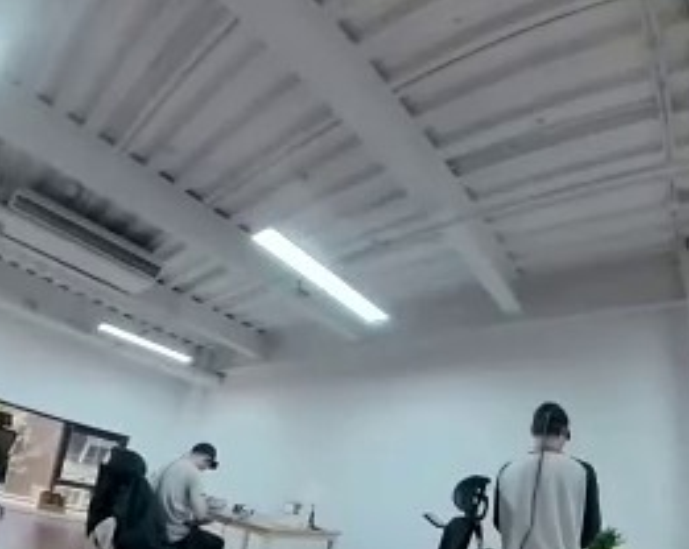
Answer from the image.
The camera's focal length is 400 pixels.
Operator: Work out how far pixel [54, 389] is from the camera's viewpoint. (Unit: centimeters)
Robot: 464.1 centimeters
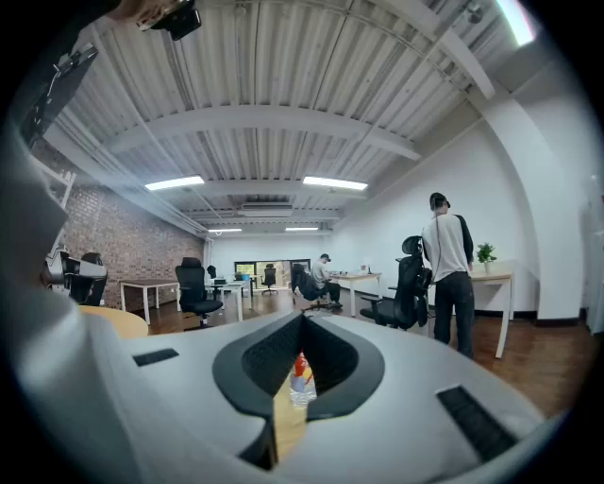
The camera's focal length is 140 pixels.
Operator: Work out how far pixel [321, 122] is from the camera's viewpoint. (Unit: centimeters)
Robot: 149.9 centimeters
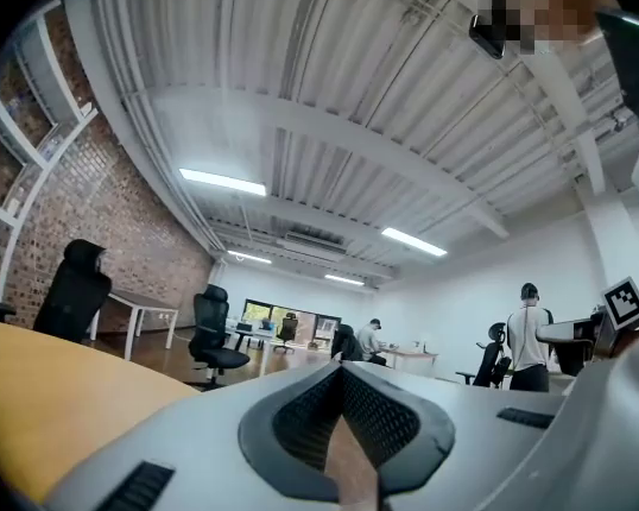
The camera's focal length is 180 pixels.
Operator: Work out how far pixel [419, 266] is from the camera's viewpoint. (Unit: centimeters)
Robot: 423.5 centimeters
